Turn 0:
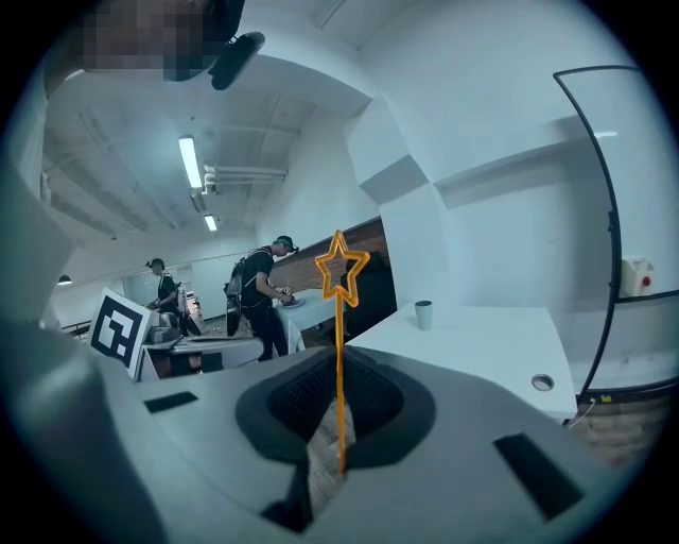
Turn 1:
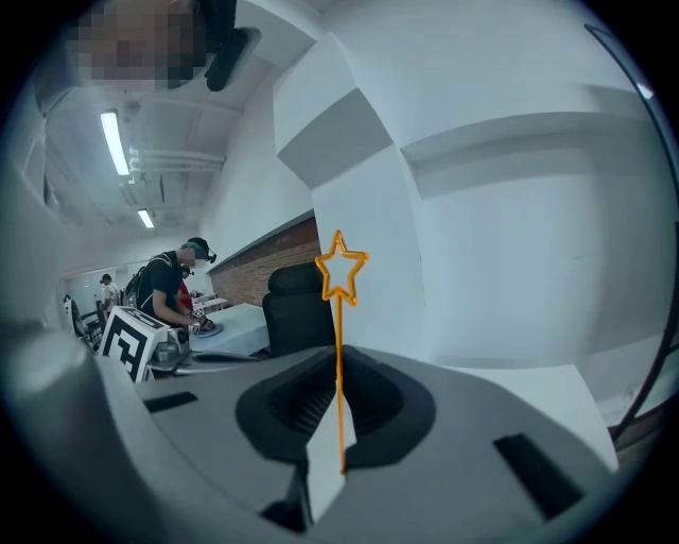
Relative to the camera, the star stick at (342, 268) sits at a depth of 63 centimetres.
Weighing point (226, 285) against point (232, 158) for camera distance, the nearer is point (232, 158).
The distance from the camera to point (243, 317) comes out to 136 centimetres.
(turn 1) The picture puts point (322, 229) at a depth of 67 centimetres.
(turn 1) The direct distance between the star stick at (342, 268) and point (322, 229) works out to 19 centimetres.
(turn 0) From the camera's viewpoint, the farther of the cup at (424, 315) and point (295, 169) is point (295, 169).
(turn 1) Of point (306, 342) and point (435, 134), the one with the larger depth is point (306, 342).
